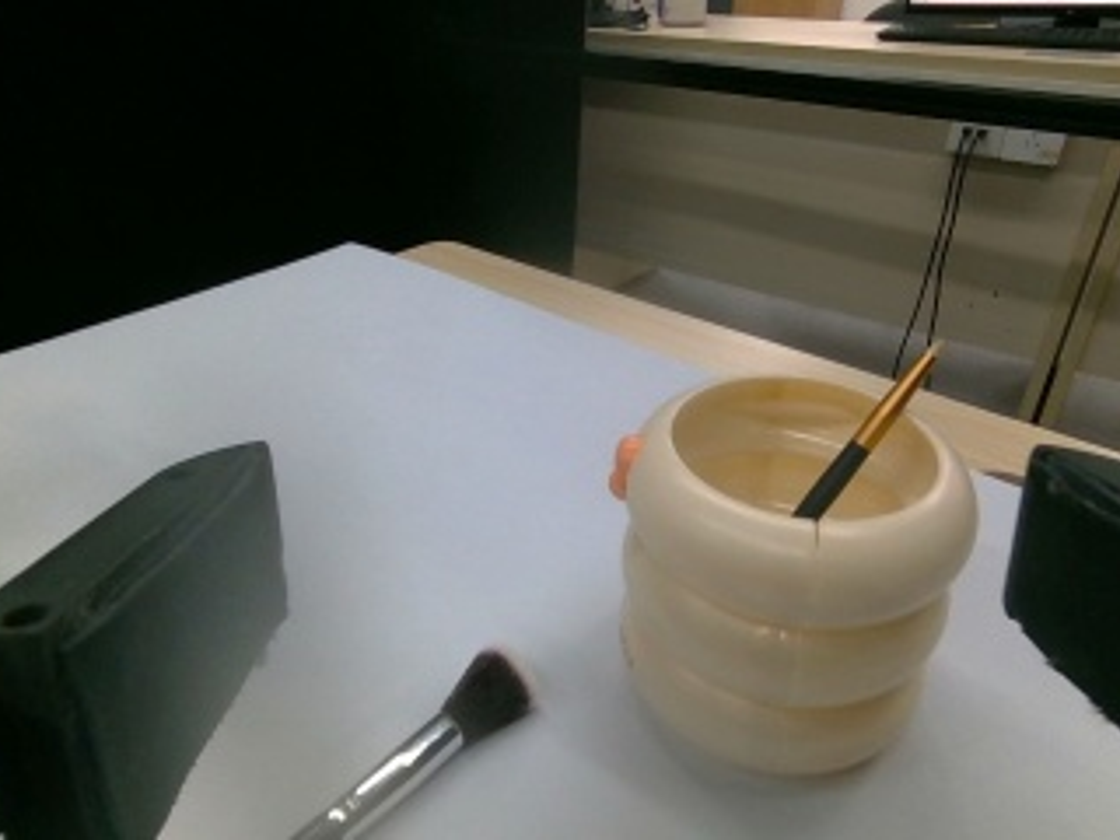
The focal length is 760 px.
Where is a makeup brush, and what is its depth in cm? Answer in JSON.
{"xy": [488, 705], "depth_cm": 25.0}
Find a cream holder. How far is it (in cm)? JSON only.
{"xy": [785, 610], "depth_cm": 19.8}
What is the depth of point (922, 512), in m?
0.198
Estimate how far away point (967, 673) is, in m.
0.274
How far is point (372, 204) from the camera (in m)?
1.088
